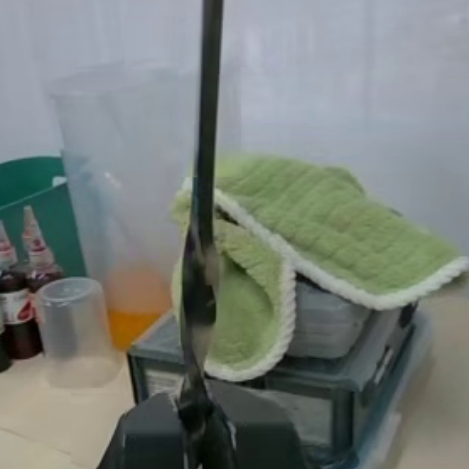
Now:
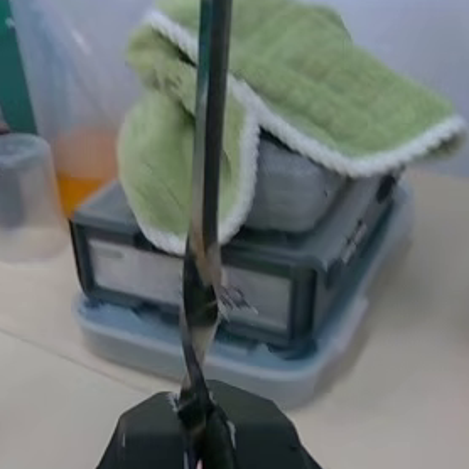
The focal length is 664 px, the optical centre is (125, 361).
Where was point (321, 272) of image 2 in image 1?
[357, 392]
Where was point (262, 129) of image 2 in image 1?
[297, 273]
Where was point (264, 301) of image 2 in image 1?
[308, 420]
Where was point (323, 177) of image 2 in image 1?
[352, 311]
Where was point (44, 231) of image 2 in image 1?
[96, 361]
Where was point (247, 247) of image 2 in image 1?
[290, 373]
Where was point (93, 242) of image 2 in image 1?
[150, 372]
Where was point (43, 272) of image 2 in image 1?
[96, 398]
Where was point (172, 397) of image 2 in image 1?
on the gripper
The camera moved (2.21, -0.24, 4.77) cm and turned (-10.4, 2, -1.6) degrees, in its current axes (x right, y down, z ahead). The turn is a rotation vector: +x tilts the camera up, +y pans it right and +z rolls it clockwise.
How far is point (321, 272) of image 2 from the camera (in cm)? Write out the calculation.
Match in image 1: (357, 392)
Lens distortion: small
Without the rotation = (357, 392) rotated by (10.4, -2, 1.6) degrees = (334, 277)
Parallax in x = 334 − 321 = 13 px
Pixels from centre = 334 − 125 = 209 px
Depth = (focal length × move right − pixels from centre × move ahead) / parallax = (664 × 2.21 − 209 × 4.77) / 13 = (1467.44 − 996.93) / 13 = 470.51 / 13 = 36.2 cm
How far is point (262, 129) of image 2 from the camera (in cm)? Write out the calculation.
Match in image 1: (297, 273)
Lens distortion: small
Without the rotation = (297, 273) rotated by (10.4, -2, 1.6) degrees = (283, 152)
Parallax in y = 152 − 129 = 23 px
Pixels from centre = 152 − 361 = -209 px
Depth = (focal length × move down − pixels from centre × move ahead) / parallax = (664 × (-0.24) − (-209) × 4.77) / 23 = (-159.36 − (-996.93)) / 23 = 837.57 / 23 = 36.4 cm
